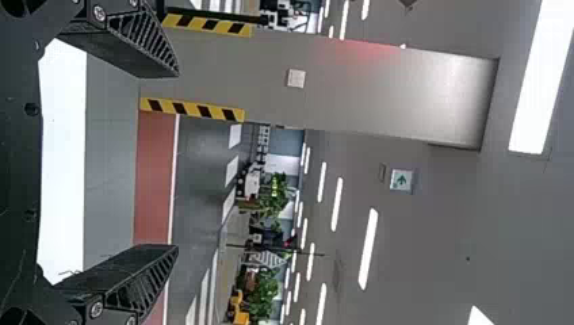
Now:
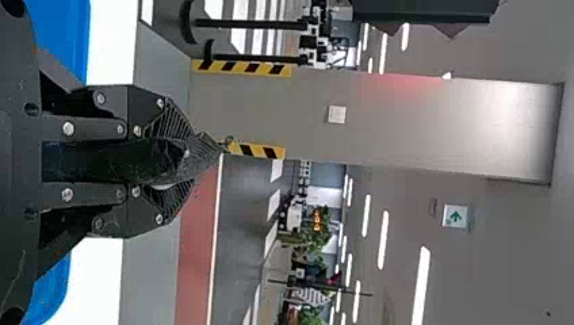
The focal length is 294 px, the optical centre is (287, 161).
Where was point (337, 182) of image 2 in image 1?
[295, 150]
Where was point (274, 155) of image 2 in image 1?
[233, 117]
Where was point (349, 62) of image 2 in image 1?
[311, 29]
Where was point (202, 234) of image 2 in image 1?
[158, 199]
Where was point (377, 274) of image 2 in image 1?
[330, 236]
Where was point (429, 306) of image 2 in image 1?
[375, 261]
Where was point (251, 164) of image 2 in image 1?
[208, 130]
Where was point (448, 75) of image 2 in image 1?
[404, 45]
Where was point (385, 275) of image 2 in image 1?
[337, 236]
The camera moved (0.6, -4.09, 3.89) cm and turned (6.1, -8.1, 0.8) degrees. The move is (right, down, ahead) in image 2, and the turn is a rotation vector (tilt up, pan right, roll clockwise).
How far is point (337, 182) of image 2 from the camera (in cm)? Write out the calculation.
Match in image 1: (295, 150)
Lens distortion: small
Without the rotation = (295, 150) rotated by (-6.1, 8.1, -0.8) degrees = (337, 181)
Parallax in y = 181 − 182 = -1 px, too small to triangulate
Depth by eye ≈ 1343.2 cm
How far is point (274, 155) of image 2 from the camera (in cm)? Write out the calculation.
Match in image 1: (233, 117)
Lens distortion: small
Without the rotation = (233, 117) rotated by (-6.1, 8.1, -0.8) degrees = (275, 150)
Parallax in y = 150 − 155 = -5 px, too small to triangulate
Depth by eye ≈ 225.3 cm
